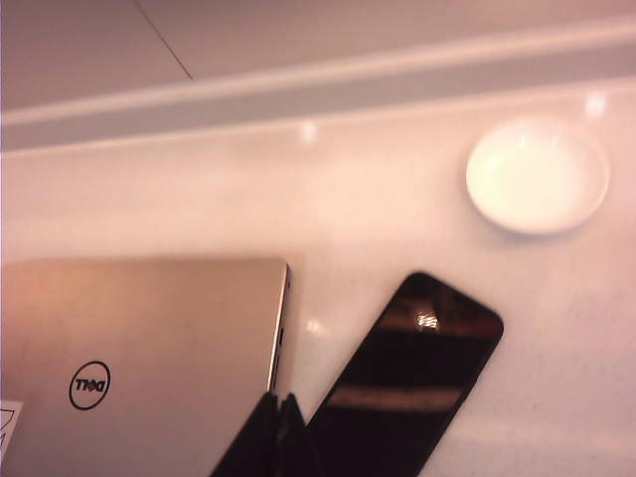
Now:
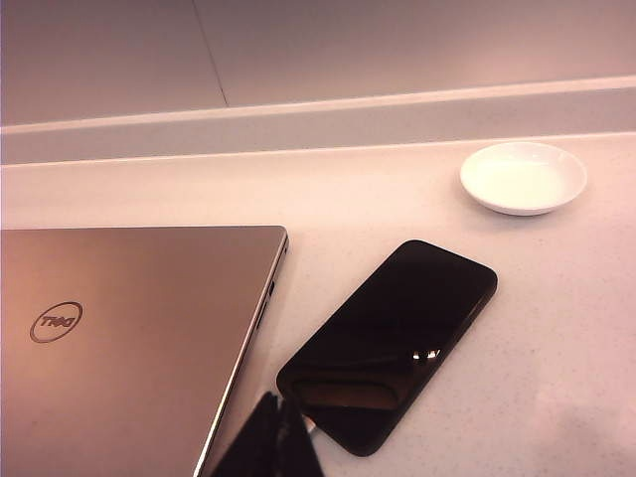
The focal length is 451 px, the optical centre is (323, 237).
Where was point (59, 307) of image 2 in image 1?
[87, 367]
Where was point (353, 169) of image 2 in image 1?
[348, 155]
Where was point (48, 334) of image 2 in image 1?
[85, 400]
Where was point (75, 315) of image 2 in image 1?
[104, 378]
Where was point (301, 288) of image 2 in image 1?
[310, 328]
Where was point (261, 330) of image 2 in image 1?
[278, 381]
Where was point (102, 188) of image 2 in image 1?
[88, 188]
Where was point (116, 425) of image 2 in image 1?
out of view
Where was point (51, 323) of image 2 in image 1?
[85, 387]
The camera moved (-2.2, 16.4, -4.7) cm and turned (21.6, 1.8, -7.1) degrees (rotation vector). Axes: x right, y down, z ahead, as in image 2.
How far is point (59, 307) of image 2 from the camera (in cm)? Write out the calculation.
Same point in image 1: (87, 367)
Lens distortion: small
With the camera's turn undone = (87, 367) rotated by (-21.6, -1.8, 7.1) degrees = (-11, 548)
Parallax in y = 548 − 307 = 241 px
Pixels from centre = 548 − 237 = 311 px
Depth = (focal length × move down − pixels from centre × move ahead) ÷ parallax = (451 × 16.4 − 311 × (-4.7)) ÷ 241 = (7396.4 − (-1461.7)) ÷ 241 = 8858.1 ÷ 241 = 36.8 cm
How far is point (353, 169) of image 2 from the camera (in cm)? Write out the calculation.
Same point in image 1: (348, 155)
Lens distortion: small
With the camera's turn undone = (348, 155) rotated by (-21.6, -1.8, 7.1) degrees = (333, 330)
Parallax in y = 330 − 169 = 161 px
Pixels from centre = 330 − 237 = 93 px
Depth = (focal length × move down − pixels from centre × move ahead) ÷ parallax = (451 × 16.4 − 93 × (-4.7)) ÷ 161 = (7396.4 − (-437.1)) ÷ 161 = 7833.5 ÷ 161 = 48.7 cm
